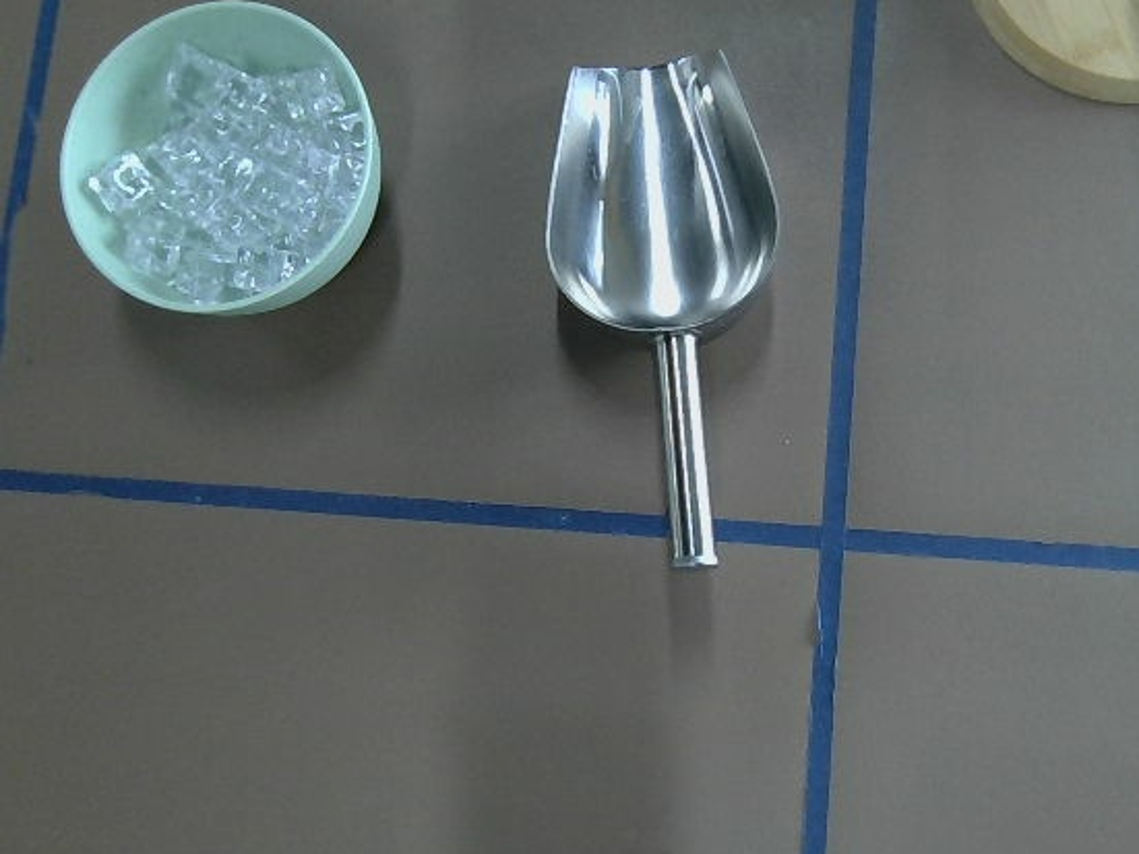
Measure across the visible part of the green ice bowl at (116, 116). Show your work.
Physical size ≈ 13.8 cm
Edges: (60, 157), (379, 157)
Apparent size = 379 - 60 = 319 px
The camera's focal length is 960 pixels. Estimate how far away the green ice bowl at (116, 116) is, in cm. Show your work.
Depth = focal length · physical size / apparent size = 960 · 13.8 / 319 = 41.5 cm
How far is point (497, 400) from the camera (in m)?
0.433
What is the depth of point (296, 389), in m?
0.440
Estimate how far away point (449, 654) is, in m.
0.422
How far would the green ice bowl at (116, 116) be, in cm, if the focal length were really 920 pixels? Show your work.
Depth = focal length · physical size / apparent size = 920 · 13.8 / 319 = 39.8 cm
